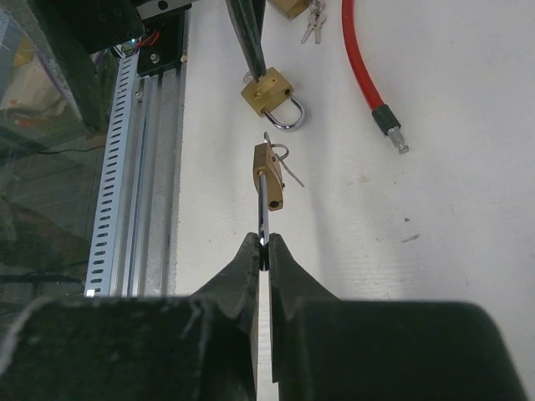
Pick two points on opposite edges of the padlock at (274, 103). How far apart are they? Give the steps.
Real size ≈ 4.5 cm
Endpoints: (261, 115), (292, 88)
Apparent size = √((292 − 261)² + (115 − 88)²) = 41 px
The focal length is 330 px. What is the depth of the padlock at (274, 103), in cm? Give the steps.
Depth = focal length × real size / apparent size = 330 × 4.5 / 41 = 36.2 cm
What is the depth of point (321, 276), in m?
0.287
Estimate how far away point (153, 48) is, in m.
0.470
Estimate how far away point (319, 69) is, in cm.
35.9
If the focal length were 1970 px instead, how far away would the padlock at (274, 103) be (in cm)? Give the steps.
Depth = focal length × real size / apparent size = 1970 × 4.5 / 41 = 216.2 cm
